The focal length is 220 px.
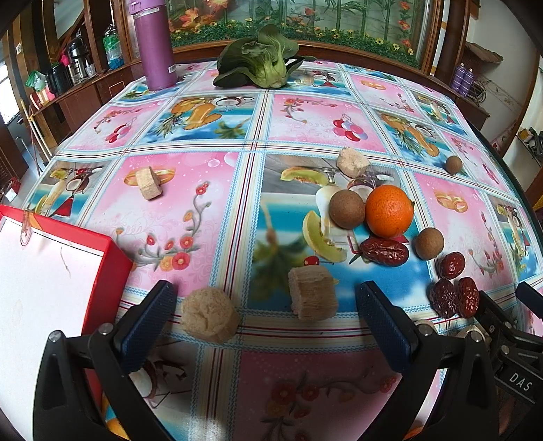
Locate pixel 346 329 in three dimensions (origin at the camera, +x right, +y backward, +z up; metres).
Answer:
(0.040, -0.099, -0.058)

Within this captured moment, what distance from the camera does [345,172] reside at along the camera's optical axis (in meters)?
0.163

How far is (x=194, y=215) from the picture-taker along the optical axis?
0.139m

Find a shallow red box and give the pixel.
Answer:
(107, 253)

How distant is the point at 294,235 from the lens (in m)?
0.132

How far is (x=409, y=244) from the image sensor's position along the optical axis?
13.0 centimetres

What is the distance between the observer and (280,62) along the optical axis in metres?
0.246

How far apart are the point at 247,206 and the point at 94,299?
0.365 ft

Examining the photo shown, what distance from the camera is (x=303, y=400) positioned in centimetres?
7.6

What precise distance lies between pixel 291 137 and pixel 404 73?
126.1 centimetres

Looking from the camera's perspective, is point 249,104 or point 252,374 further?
point 249,104

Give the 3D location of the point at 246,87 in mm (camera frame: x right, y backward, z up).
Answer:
(-37, -281, 201)

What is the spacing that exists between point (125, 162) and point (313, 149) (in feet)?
0.605

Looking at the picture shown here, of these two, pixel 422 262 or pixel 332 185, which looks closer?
pixel 422 262

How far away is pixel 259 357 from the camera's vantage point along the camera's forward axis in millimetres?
90

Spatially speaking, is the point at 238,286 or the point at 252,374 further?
the point at 238,286

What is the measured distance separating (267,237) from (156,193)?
8.9cm

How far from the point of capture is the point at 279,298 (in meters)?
0.109
